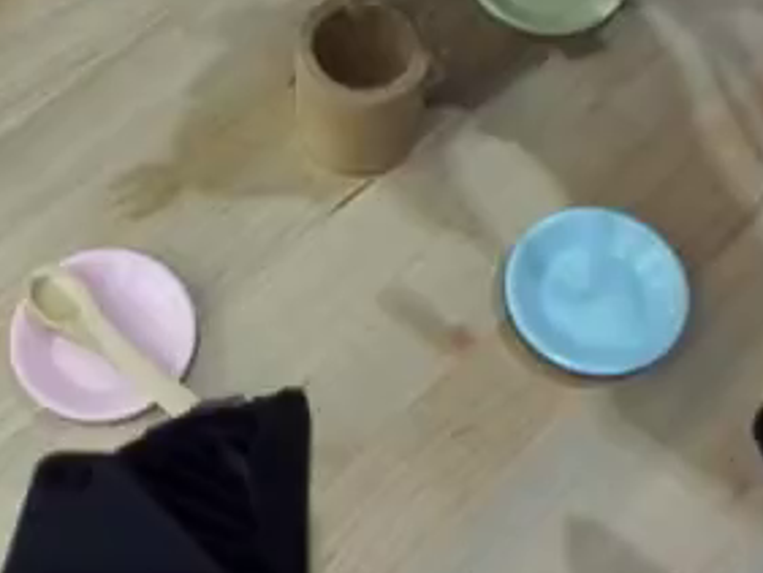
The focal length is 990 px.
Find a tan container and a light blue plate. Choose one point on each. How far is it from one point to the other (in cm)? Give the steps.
Tan container: at (359, 52), depth ≈ 44.1 cm
Light blue plate: at (596, 286), depth ≈ 43.7 cm
Offset in the image plane ≈ 14.8 cm
Depth offset = 44.1 - 43.7 = 0.4 cm
Total distance = sqrt(offset in the image plane^2 + depth offset^2) = sqrt(14.8^2 + 0.4^2) = 14.8 cm
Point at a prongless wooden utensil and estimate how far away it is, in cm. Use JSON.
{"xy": [58, 297], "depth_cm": 42.4}
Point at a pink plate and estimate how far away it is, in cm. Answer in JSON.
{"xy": [69, 381], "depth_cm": 41.9}
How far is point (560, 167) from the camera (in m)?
0.464
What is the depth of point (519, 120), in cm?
47.2
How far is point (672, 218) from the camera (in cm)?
45.4
